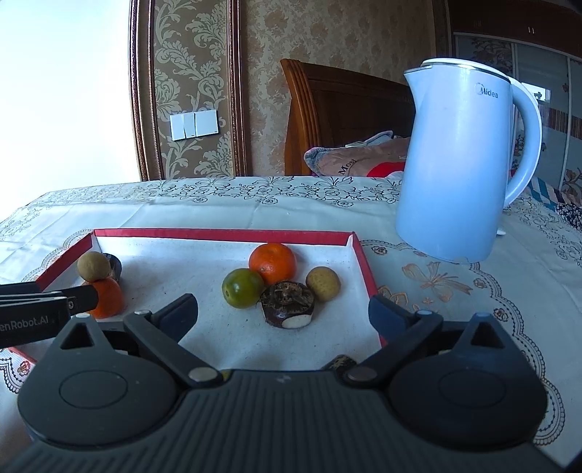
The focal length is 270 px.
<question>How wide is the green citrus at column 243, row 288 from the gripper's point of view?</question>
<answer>3.3 cm</answer>
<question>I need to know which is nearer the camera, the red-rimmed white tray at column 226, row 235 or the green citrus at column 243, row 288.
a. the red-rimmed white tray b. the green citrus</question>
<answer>b. the green citrus</answer>
